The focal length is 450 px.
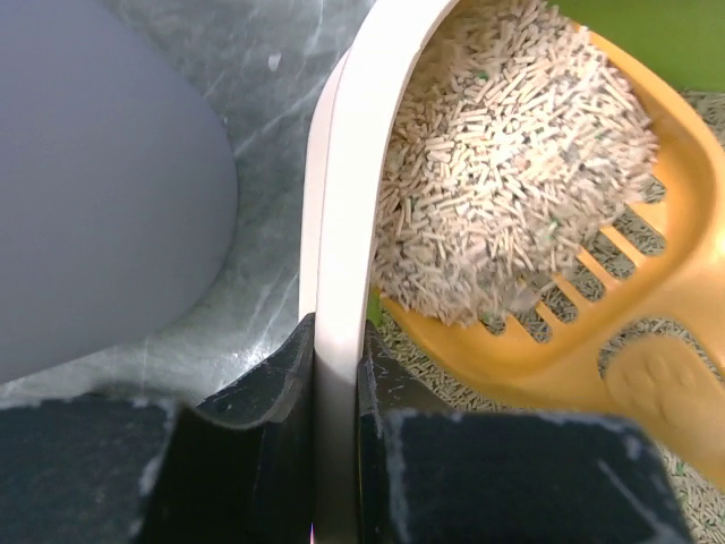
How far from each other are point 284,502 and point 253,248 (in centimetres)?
22.6

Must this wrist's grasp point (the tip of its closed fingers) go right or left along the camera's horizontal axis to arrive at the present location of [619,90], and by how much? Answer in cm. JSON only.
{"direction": "right", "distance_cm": 7.3}

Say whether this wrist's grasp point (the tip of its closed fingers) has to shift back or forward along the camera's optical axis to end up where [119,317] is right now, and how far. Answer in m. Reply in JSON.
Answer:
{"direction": "forward", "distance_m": 0.077}

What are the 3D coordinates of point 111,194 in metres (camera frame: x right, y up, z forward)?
(-0.102, 0.033, 0.179)

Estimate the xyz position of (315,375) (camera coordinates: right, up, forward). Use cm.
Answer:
(-1.1, -2.5, 10.9)

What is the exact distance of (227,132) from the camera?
286 millimetres

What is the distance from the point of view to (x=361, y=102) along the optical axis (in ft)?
0.330

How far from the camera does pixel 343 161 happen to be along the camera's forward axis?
0.104 meters

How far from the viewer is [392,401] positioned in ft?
0.264

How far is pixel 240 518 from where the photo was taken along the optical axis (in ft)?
0.190

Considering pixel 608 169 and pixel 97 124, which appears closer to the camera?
pixel 608 169

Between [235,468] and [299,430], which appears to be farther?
[299,430]

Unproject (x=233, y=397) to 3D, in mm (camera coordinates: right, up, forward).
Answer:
(-23, -23, 82)

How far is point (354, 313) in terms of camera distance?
10.6 cm

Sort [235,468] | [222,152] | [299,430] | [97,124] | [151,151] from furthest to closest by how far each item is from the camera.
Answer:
[222,152] → [151,151] → [97,124] → [299,430] → [235,468]

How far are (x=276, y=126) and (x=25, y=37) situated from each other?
152 mm

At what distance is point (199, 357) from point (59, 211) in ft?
0.513

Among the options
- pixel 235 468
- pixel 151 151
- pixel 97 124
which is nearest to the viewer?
pixel 235 468

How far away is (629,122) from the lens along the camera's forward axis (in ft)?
0.382

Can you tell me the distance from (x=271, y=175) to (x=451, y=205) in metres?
0.186

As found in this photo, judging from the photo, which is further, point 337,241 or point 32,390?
point 32,390

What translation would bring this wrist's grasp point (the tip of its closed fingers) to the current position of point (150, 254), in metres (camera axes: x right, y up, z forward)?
(-0.097, 0.028, 0.067)

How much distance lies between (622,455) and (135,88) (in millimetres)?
223

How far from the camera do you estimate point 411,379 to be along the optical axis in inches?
3.66

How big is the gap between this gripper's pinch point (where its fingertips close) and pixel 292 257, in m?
0.139

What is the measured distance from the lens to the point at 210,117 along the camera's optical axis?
0.892 ft
